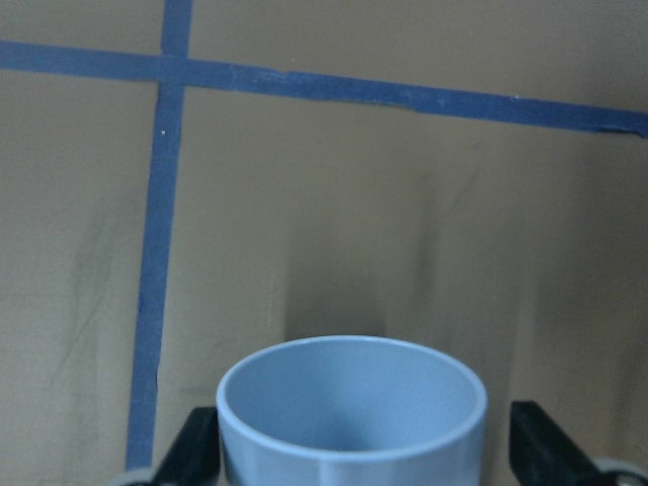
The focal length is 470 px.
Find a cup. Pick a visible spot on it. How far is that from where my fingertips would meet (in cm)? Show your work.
Where the fingertips would meet: at (361, 413), depth ≈ 16.0 cm
Cup: at (331, 410), depth ≈ 17.3 cm
Ahead = object depth - fingertip depth = 17.3 - 16.0 = 1.3 cm
Right of the fingertips ≈ -1.0 cm
Down from the fingertips ≈ 0.3 cm
Distance = sqrt(ahead^2 + right^2 + down^2) = sqrt(1.3^2 + (-1.0)^2 + 0.3^2) = 1.7 cm
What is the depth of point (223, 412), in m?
0.13
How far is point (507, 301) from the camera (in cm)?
18.5
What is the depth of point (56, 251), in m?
0.18
